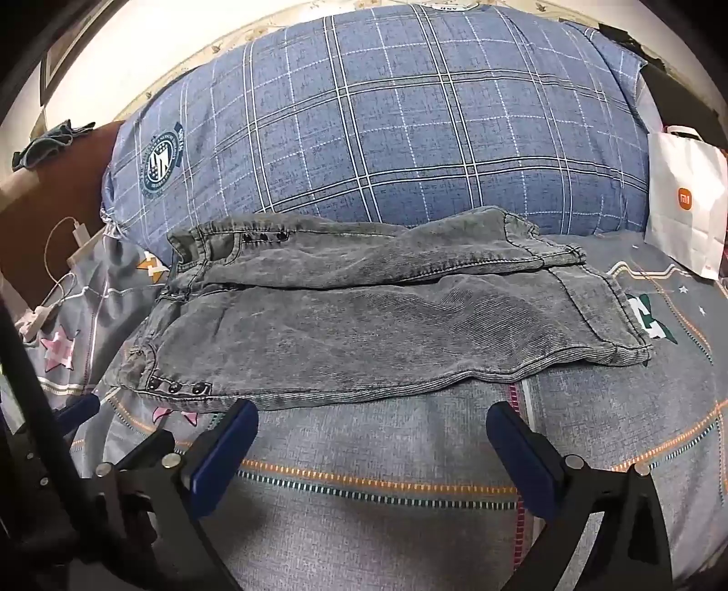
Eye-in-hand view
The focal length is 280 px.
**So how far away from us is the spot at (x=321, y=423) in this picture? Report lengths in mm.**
The camera is 186 mm from the spot at (x=321, y=423).

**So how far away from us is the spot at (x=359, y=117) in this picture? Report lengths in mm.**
The camera is 334 mm from the spot at (x=359, y=117).

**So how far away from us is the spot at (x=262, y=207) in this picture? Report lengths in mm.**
The camera is 405 mm from the spot at (x=262, y=207).

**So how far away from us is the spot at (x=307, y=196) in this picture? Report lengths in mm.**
The camera is 391 mm from the spot at (x=307, y=196).

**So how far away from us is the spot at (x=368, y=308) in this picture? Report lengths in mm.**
The camera is 260 mm from the spot at (x=368, y=308).

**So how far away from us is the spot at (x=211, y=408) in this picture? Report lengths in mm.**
The camera is 204 mm from the spot at (x=211, y=408).

